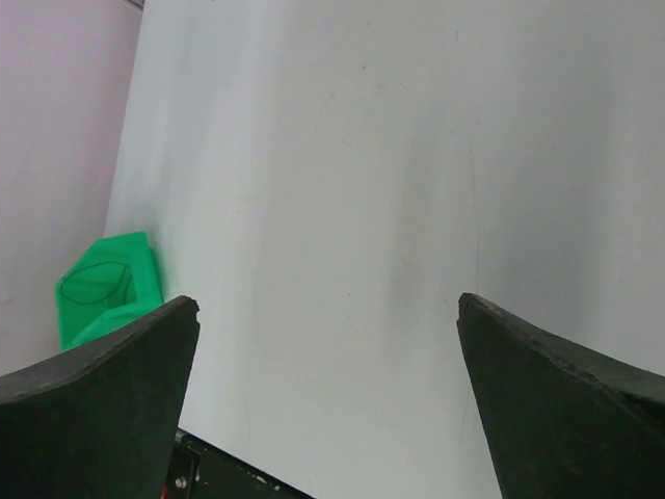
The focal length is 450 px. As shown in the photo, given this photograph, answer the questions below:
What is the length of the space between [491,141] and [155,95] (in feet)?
1.936

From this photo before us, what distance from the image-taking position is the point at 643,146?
321 mm

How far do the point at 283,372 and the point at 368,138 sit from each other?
269mm

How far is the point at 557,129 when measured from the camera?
0.358 m

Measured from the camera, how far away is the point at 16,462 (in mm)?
63

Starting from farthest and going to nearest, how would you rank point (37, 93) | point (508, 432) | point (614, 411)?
point (37, 93) → point (508, 432) → point (614, 411)

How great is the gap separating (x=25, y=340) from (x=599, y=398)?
0.900m

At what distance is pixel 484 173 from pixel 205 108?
43.7cm

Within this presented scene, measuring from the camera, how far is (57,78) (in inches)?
30.30

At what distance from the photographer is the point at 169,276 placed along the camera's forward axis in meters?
0.647

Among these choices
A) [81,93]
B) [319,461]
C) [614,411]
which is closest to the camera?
[614,411]

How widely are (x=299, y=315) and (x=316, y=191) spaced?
5.45 inches

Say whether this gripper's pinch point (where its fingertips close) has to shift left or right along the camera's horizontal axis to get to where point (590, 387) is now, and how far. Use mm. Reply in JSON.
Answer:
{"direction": "right", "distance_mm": 45}

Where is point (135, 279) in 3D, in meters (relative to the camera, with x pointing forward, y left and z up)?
(0.618, 0.274, -0.041)

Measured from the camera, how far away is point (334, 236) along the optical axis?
18.79 inches

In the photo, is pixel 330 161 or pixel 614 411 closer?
pixel 614 411

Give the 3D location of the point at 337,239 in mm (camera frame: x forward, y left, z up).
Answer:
(474, -5, 10)

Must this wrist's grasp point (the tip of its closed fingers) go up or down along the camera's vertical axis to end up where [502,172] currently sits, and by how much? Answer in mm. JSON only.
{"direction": "up", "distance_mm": 83}

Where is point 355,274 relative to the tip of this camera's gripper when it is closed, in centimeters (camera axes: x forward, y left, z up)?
(30.5, -2.5, -0.8)

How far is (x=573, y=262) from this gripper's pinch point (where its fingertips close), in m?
0.263

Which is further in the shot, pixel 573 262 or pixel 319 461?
pixel 319 461

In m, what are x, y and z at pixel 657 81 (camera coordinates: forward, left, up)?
(0.322, -0.234, 0.121)

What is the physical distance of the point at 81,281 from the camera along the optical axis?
69.6cm

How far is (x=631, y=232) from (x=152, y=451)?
0.337 meters

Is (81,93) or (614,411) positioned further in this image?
(81,93)

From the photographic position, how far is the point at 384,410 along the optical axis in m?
0.413

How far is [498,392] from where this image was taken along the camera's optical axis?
115mm
